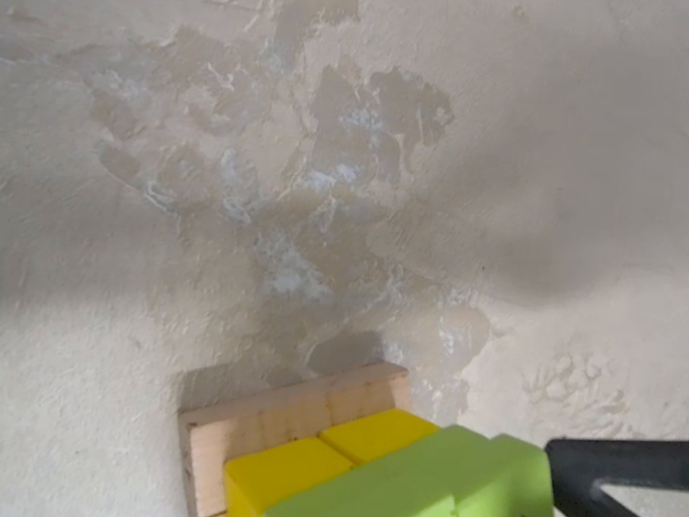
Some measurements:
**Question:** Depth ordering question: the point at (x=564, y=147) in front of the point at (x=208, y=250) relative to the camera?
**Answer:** no

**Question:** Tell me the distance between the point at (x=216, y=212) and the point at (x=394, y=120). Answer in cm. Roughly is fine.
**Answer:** 7

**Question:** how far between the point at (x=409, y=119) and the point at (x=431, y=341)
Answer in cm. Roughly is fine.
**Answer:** 8

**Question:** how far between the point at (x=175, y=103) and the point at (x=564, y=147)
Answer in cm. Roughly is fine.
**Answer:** 17

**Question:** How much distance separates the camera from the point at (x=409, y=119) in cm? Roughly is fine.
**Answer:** 20

